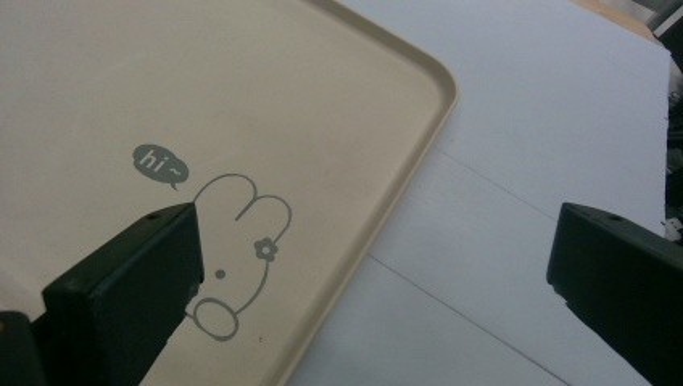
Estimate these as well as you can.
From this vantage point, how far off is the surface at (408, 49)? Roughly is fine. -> Approximately 10 in.
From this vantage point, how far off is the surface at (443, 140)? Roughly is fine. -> Approximately 9 in.
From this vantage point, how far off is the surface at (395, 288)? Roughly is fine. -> Approximately 7 in.
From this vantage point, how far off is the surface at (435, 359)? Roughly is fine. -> Approximately 7 in.
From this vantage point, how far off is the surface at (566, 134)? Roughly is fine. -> Approximately 10 in.
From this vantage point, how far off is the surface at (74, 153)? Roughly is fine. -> Approximately 7 in.
